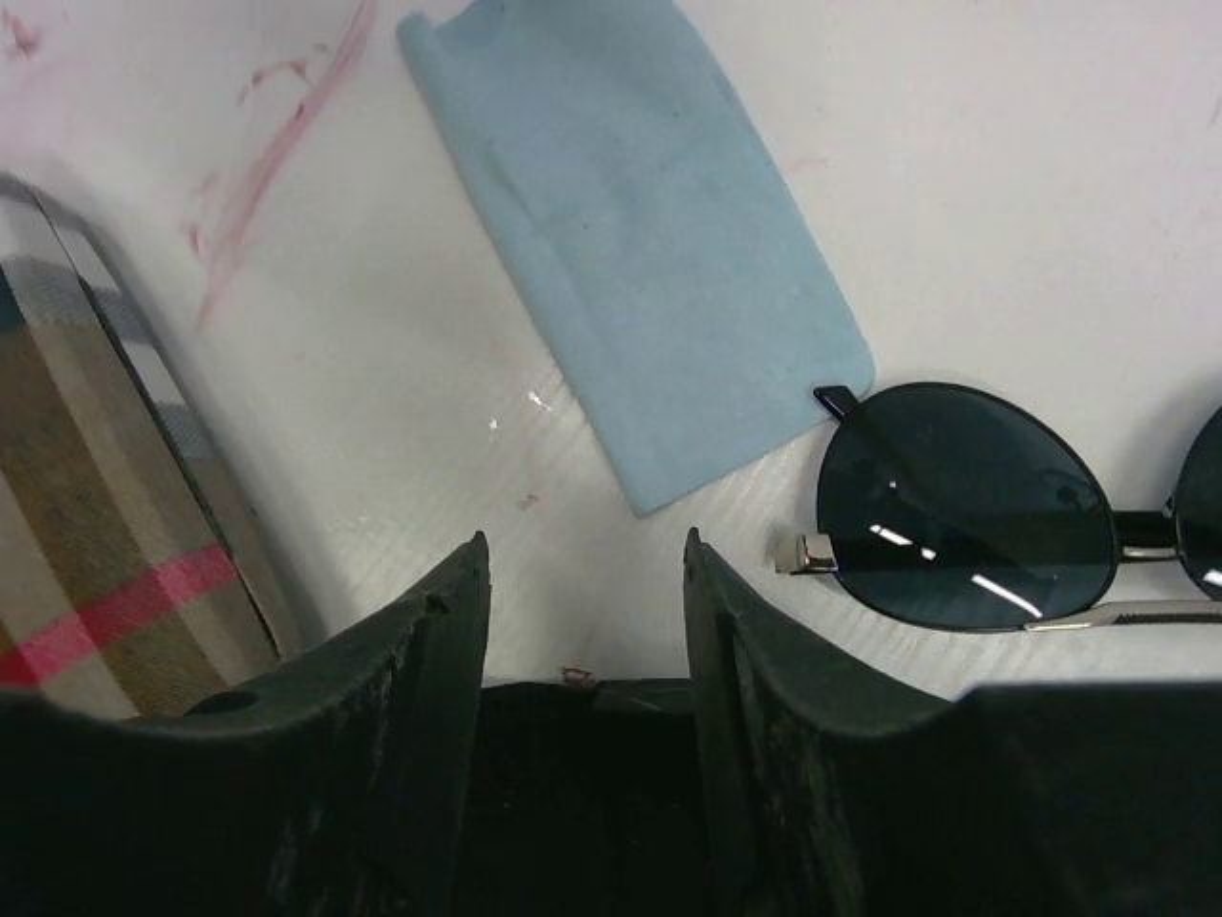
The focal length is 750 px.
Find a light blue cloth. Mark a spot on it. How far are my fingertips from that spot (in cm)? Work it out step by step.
Where the fingertips would meet: at (585, 562), depth ≈ 14.9 cm
Light blue cloth: at (676, 285), depth ≈ 18.3 cm
Forward = object depth - fingertip depth = 18.3 - 14.9 = 3.4 cm
Right of the fingertips ≈ 2.1 cm
Down from the fingertips ≈ -6.3 cm
Distance = √(forward² + right² + down²) = √(3.4² + 2.1² + (-6.3)²) = 7.5 cm
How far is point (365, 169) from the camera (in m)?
0.191
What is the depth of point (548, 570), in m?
0.184
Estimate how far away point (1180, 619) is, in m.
0.156
